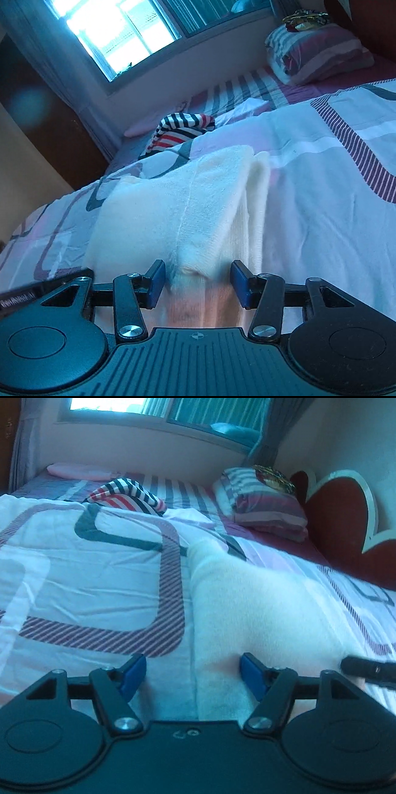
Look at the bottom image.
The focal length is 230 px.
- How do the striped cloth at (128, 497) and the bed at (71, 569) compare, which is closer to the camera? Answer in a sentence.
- Between the striped cloth at (128, 497) and the bed at (71, 569), the one closer to the camera is the bed.
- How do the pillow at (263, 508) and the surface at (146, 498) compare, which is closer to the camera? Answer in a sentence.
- Between the pillow at (263, 508) and the surface at (146, 498), the one closer to the camera is the surface at (146, 498).
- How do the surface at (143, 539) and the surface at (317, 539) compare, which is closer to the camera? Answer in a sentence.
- Between the surface at (143, 539) and the surface at (317, 539), the one closer to the camera is the surface at (143, 539).
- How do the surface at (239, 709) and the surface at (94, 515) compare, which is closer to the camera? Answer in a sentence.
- Between the surface at (239, 709) and the surface at (94, 515), the one closer to the camera is the surface at (239, 709).
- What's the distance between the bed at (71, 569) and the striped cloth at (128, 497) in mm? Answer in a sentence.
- The 3D distance between the bed at (71, 569) and the striped cloth at (128, 497) comes to 587 mm.
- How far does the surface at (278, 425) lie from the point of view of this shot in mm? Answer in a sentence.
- The z-distance from the camera to the surface at (278, 425) is 1312 mm.
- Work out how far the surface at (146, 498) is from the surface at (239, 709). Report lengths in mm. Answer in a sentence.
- As the crow flies, the surface at (146, 498) to the surface at (239, 709) is 755 mm.
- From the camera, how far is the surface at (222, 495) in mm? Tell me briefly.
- The depth of the surface at (222, 495) is 1382 mm.
